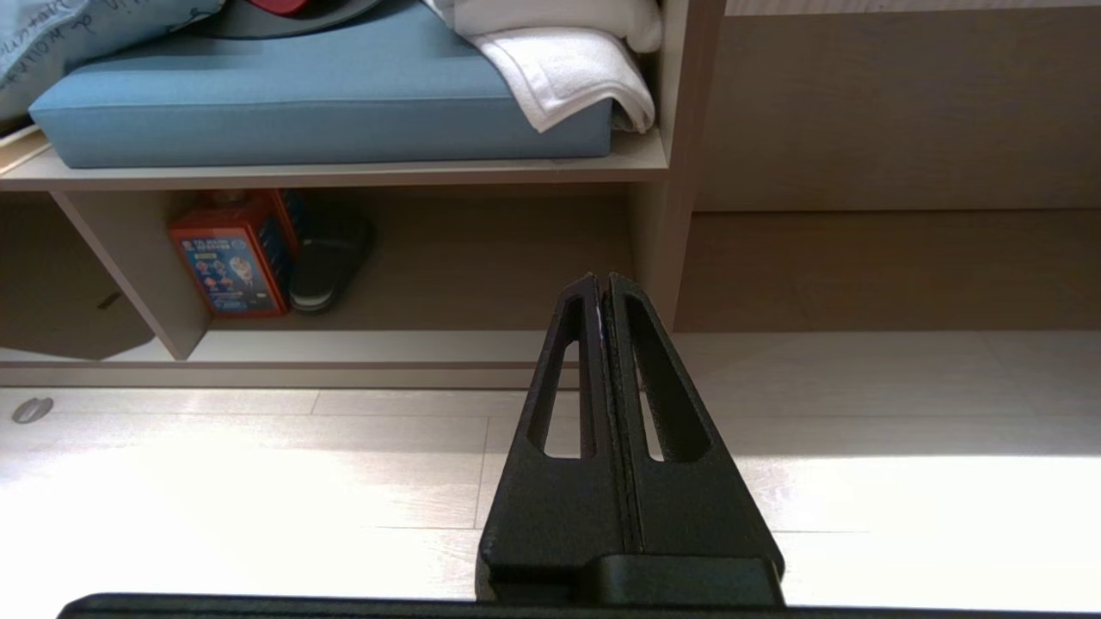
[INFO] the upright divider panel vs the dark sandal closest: The upright divider panel
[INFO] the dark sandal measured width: 11cm
